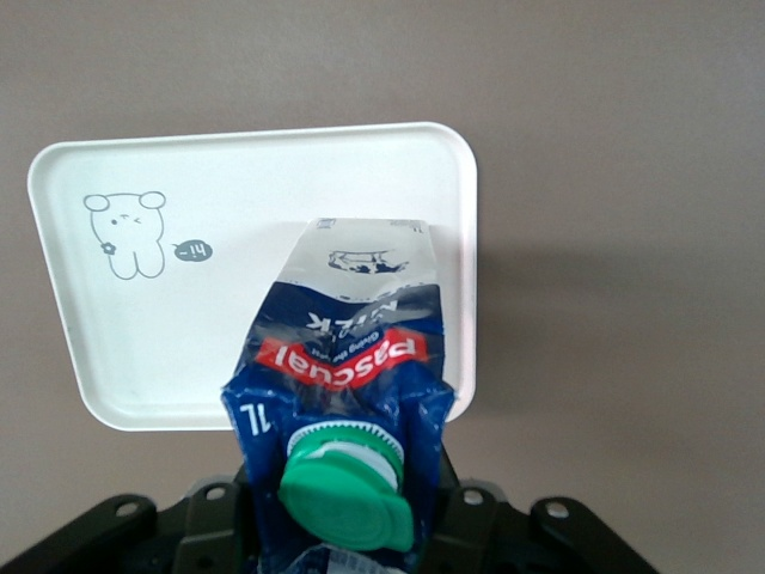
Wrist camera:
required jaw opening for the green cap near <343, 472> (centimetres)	3
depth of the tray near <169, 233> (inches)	13
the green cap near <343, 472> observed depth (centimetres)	11
